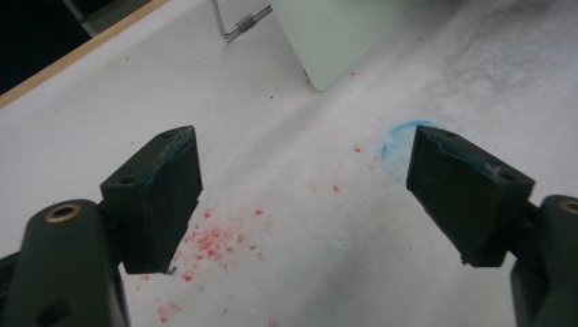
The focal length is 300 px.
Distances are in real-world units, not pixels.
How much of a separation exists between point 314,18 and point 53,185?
23.2 centimetres

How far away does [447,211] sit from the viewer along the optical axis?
9.3 centimetres

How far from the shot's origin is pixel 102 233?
0.215 feet

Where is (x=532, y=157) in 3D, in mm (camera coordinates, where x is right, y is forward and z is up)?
(124, 150, 3)

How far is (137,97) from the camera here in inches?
10.82

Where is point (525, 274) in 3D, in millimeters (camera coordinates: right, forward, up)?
(56, 70, -26)

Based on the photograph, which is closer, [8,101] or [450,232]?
[450,232]

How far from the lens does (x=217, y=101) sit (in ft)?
0.792

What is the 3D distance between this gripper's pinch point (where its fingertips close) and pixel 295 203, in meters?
0.066

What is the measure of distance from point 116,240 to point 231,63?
0.742 feet

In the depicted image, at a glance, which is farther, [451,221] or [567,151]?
[567,151]

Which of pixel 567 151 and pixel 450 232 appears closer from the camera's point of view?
pixel 450 232

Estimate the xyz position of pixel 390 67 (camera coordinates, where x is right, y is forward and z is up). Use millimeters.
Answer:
(74, 214, 70)

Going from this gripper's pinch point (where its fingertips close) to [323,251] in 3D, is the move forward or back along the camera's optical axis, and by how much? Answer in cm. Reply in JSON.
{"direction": "forward", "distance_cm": 4.1}

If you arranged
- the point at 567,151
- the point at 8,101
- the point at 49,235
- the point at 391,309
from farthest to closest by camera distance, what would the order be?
the point at 8,101, the point at 567,151, the point at 391,309, the point at 49,235

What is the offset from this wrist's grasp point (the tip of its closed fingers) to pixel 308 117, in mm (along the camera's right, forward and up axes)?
(9, 97, 27)

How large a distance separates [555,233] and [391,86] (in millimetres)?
155

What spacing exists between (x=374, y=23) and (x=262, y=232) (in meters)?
0.177

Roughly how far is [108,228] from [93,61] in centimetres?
35.4

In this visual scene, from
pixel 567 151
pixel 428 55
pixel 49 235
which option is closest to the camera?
pixel 49 235

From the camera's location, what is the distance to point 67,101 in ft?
0.989

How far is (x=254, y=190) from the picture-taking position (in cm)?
18.0

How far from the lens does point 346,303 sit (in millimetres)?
132

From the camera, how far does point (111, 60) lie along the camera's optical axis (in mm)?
333

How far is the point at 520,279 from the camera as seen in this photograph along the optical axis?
0.232 feet

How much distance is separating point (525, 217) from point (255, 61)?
0.231 m

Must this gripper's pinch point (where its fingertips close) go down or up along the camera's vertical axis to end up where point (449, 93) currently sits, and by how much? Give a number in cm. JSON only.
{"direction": "up", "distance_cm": 4.0}
